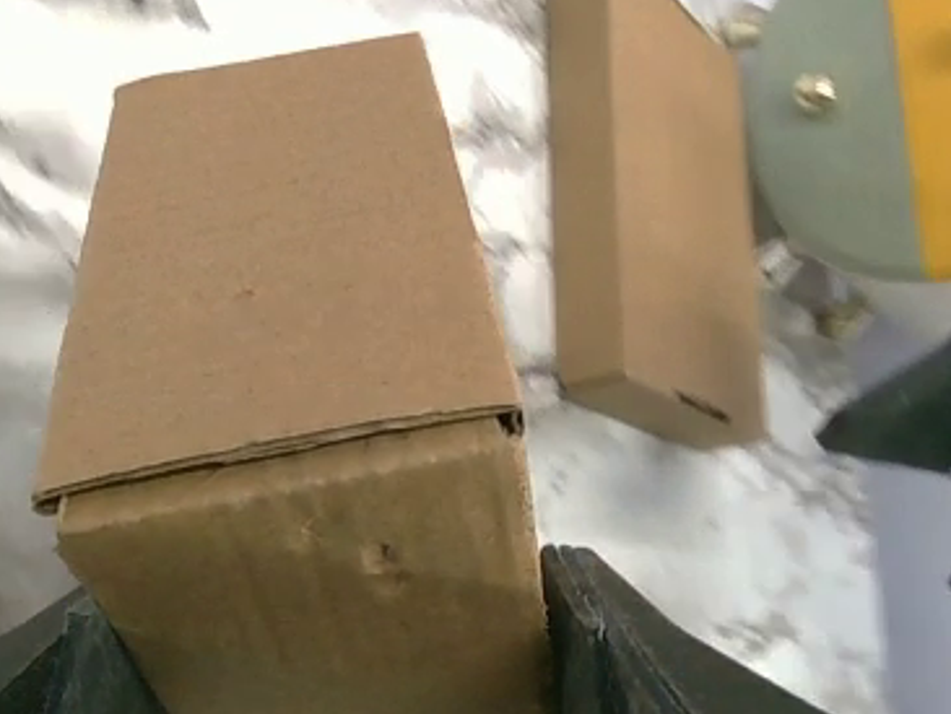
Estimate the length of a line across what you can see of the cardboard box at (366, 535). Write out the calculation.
True size ≈ 4.8 cm
Edges: (75, 571), (529, 515)
Size in pixels = √((529 − 75)² + (571 − 515)²) = 457 px
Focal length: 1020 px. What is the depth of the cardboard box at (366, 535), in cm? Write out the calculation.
Distance = focal length × true size / size in pixels = 1020 × 4.8 / 457 = 10.7 cm
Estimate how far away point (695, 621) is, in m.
0.463
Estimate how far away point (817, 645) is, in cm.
57.3
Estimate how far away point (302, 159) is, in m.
0.136
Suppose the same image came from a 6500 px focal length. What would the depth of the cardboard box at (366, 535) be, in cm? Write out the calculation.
Distance = focal length × true size / size in pixels = 6500 × 4.8 / 457 = 68.3 cm
